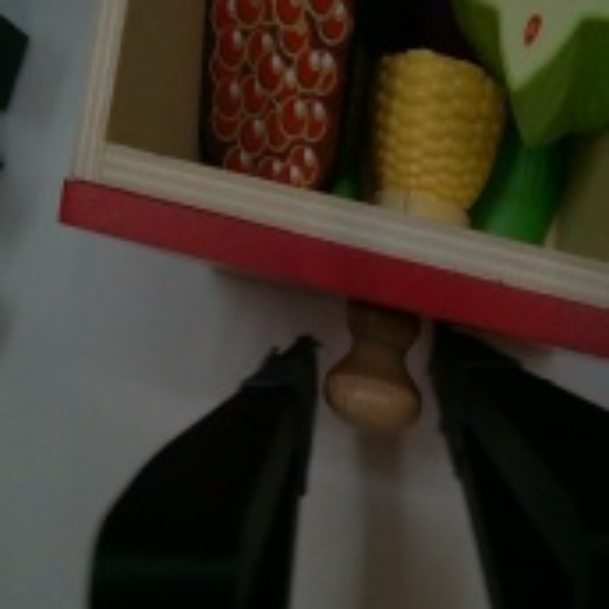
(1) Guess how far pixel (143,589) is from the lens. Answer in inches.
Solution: 2.9 inches
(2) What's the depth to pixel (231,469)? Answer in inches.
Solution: 3.4 inches
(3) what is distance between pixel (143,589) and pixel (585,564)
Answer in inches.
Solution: 2.3 inches
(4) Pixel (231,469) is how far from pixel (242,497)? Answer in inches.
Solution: 0.3 inches
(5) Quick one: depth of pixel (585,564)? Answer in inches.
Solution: 2.7 inches
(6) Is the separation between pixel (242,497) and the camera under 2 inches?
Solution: no
